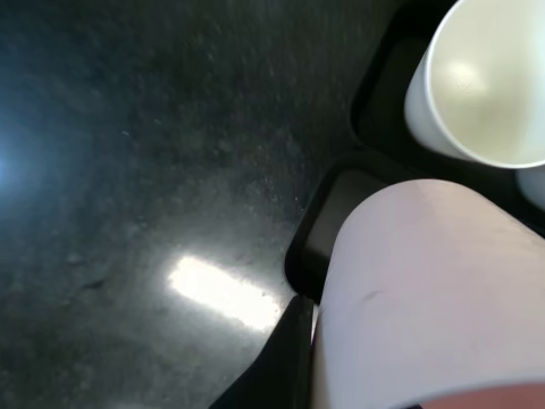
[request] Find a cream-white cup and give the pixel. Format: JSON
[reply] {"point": [512, 80]}
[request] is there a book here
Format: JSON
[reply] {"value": false}
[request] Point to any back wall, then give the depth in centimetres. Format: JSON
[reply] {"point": null, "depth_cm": null}
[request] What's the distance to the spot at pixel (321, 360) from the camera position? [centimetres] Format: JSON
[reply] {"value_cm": 7}
